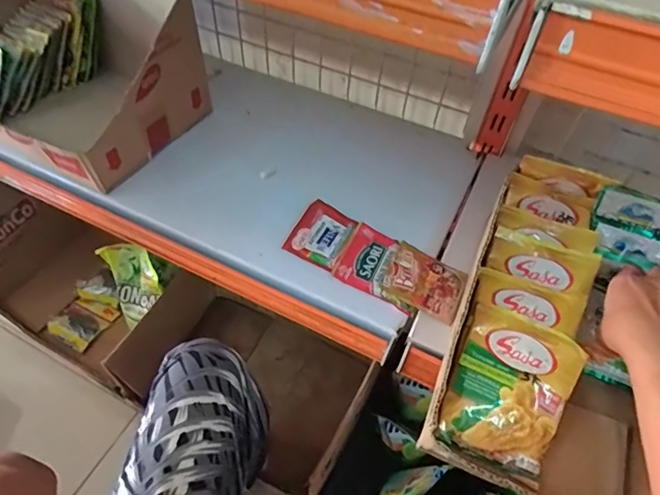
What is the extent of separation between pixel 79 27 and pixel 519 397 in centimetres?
78.8

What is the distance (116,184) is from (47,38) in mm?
286

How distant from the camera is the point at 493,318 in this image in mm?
435

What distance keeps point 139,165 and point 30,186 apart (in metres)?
0.174

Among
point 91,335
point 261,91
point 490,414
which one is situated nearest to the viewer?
point 490,414

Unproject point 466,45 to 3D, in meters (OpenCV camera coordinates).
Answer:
(0.064, -0.095, 0.218)

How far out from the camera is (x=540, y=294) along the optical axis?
0.450m

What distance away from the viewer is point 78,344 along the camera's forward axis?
959mm

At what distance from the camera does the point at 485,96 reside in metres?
0.649

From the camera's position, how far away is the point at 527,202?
1.660ft

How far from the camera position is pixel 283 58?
2.784ft

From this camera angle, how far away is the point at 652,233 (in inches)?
18.81

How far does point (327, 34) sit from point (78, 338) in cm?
76.9

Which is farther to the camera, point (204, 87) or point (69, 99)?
point (69, 99)

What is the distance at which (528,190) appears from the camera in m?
0.508

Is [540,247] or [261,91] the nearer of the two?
[540,247]

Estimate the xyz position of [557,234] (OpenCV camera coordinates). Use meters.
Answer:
(0.238, -0.013, 0.485)

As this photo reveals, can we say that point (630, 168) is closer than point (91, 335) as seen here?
Yes

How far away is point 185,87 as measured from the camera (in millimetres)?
636

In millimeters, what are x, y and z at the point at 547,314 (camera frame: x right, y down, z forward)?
(206, 63, 439)

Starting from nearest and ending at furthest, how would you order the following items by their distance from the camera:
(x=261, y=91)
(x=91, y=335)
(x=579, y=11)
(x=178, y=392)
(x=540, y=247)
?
(x=579, y=11) → (x=540, y=247) → (x=178, y=392) → (x=261, y=91) → (x=91, y=335)

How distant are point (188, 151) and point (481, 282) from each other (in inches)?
16.51
